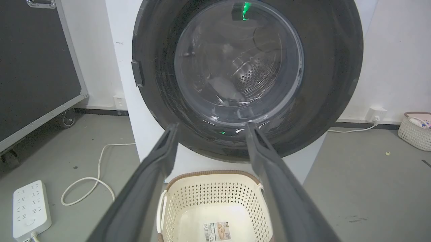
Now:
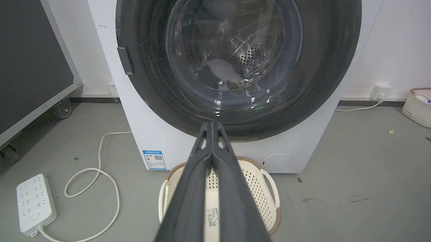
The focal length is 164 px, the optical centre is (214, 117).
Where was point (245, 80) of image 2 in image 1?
[245, 98]
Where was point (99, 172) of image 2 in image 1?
[97, 182]
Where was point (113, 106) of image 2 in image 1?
[116, 118]
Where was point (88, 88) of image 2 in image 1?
[94, 100]
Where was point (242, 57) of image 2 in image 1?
[243, 77]
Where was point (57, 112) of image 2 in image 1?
[61, 121]
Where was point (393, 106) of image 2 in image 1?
[388, 129]
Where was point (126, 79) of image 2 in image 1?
[136, 91]
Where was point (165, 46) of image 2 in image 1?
[174, 64]
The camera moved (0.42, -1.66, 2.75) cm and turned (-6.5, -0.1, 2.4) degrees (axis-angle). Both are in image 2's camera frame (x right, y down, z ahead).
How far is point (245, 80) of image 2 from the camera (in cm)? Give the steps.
Match in image 1: (245, 98)
Lens distortion: small
Without the rotation = (245, 98) rotated by (6.5, 0.1, -2.4) degrees = (245, 77)
Parallax in y = 77 − 80 = -3 px, too small to triangulate
Depth by eye ≈ 45.4 cm
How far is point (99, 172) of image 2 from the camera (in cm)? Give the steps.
Match in image 1: (97, 182)
Lens distortion: small
Without the rotation = (97, 182) rotated by (6.5, 0.1, -2.4) degrees = (104, 166)
Parallax in y = 166 − 172 = -6 px, too small to triangulate
Depth by eye ≈ 67.4 cm
